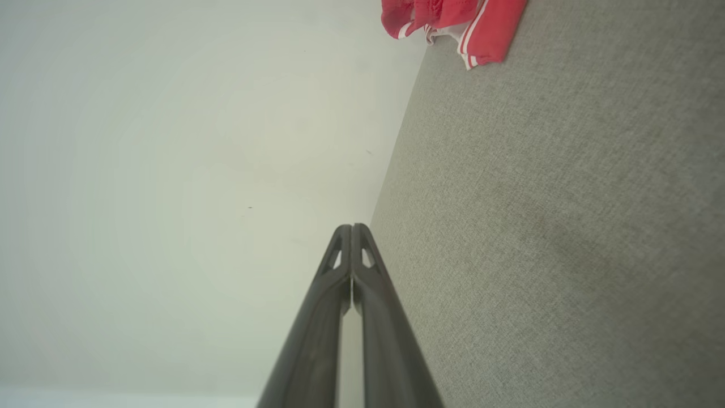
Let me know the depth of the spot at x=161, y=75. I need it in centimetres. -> 50.0 cm or so.
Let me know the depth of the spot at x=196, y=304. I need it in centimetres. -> 79.0 cm or so.
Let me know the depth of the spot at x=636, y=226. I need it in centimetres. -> 11.7 cm or so.
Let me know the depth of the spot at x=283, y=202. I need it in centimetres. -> 65.2 cm or so.
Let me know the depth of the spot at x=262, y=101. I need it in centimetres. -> 54.1 cm or so.
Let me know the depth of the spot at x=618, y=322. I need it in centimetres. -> 12.0 cm or so.
